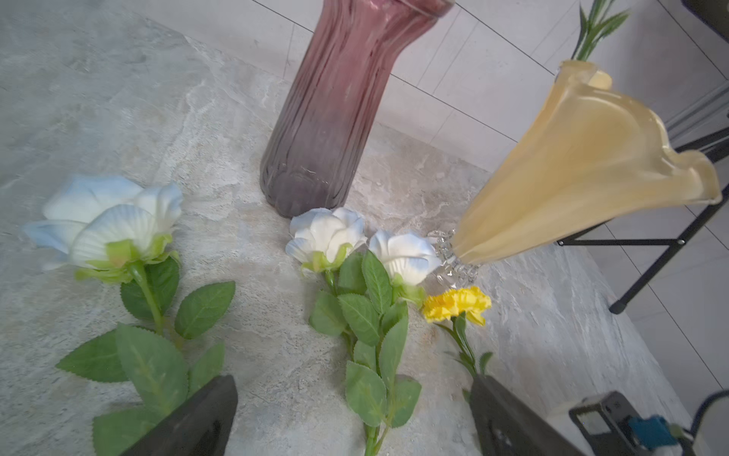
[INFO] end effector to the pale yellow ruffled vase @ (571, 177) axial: 0.142 metres
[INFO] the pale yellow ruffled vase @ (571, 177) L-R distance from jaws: 0.175 metres right
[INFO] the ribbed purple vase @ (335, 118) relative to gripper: 0.016 metres left, 0.074 metres up, 0.168 metres forward
